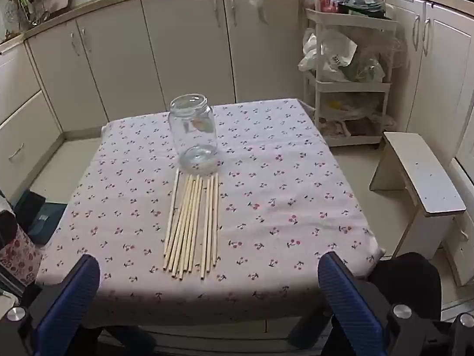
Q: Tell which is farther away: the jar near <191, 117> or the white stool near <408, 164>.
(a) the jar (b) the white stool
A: b
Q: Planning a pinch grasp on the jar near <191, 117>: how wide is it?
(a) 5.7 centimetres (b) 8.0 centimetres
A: b
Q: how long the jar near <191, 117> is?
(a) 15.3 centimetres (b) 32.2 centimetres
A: a
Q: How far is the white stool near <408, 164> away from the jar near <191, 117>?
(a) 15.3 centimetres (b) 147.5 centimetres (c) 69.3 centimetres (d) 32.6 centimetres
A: c
